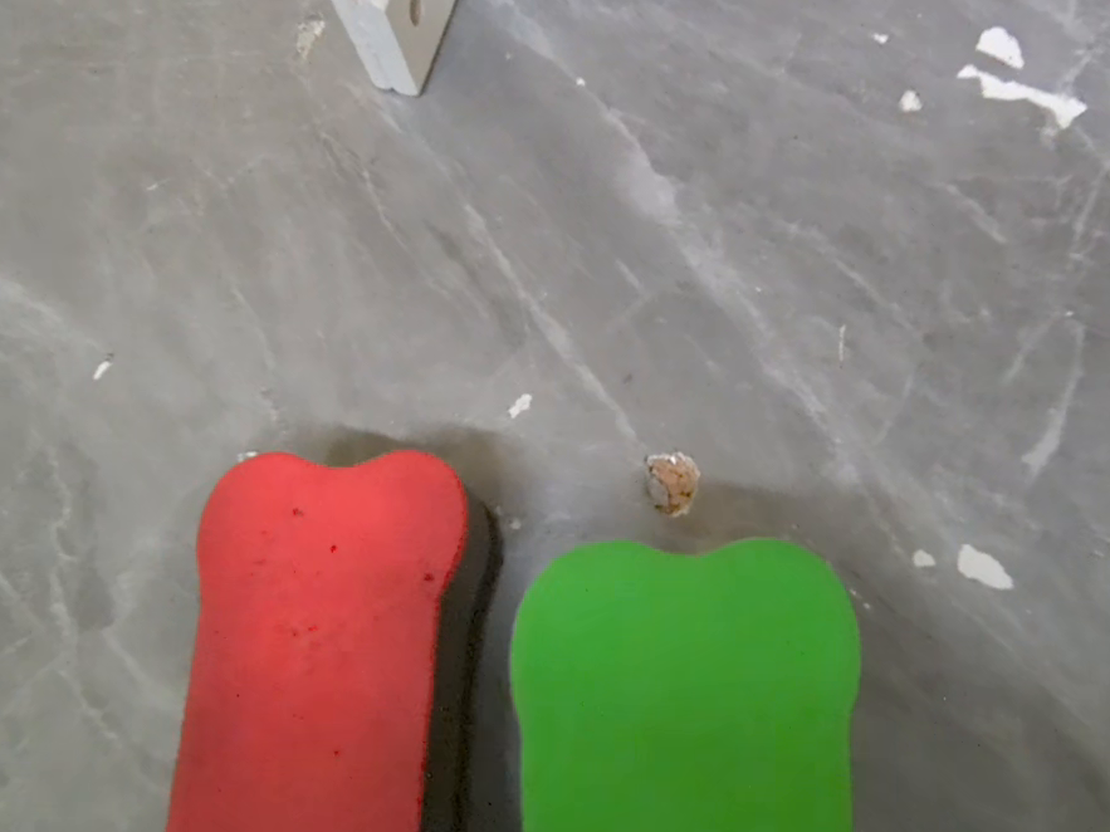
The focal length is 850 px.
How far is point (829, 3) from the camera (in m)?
0.17
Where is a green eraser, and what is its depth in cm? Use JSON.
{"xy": [680, 720], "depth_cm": 9.0}
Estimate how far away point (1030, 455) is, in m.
0.14
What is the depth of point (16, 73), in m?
0.16
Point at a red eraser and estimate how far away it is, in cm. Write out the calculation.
Location: (306, 747)
Endpoints: (183, 735), (464, 784)
Size in pixels = sqrt((464 - 183)^2 + (784 - 735)^2) = 285 px
Real size: about 3.6 cm
Depth = focal length * real size / size in pixels = 850 * 3.6 / 285 = 10.7 cm
